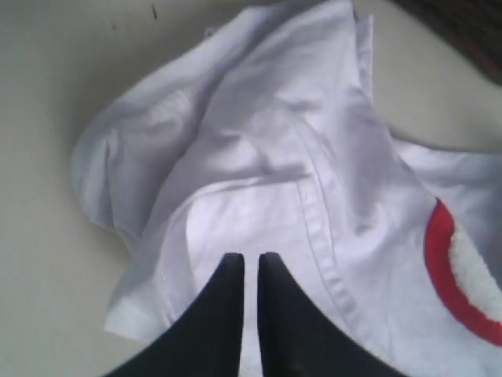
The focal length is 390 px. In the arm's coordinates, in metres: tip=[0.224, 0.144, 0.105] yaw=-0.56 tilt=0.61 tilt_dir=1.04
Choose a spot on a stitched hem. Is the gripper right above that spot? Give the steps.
Stitched hem: pixel (321, 236)
Spot straight below the gripper: (248, 274)
Error right in the picture ≈ 0.038 m
Error up in the picture ≈ 0.020 m
Picture right, in the arm's axes = (cos(yaw), sin(yaw)) = (cos(-0.56), sin(-0.56)) = (0.847, -0.531)
Picture up, in the arm's axes = (-sin(yaw), cos(yaw)) = (0.531, 0.847)
Move = error right × picture right + error up × picture up = 0.038 × (0.847, -0.531) + 0.020 × (0.531, 0.847) = (0.043, -0.003) m
Goal = tip + move = (0.224, 0.144) + (0.043, -0.003) = (0.267, 0.141) m
Length of the move = √(0.043² + (-0.003)²) = 0.043 m
Lined up (within 0.02 m)? 0.043 ≥ 0.02, so no
